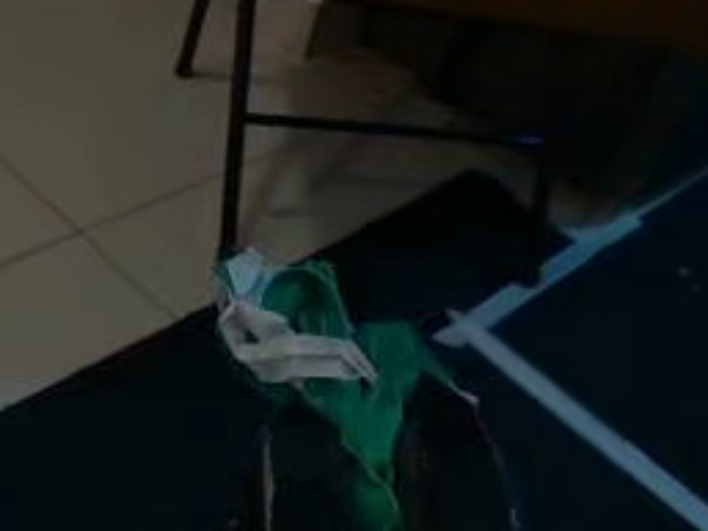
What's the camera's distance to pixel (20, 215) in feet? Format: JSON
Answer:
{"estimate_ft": 4.0}
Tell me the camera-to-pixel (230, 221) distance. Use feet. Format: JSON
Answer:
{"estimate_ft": 4.0}
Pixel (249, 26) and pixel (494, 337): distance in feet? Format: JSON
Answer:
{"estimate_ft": 1.4}
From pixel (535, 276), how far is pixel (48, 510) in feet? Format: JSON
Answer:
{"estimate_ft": 2.2}
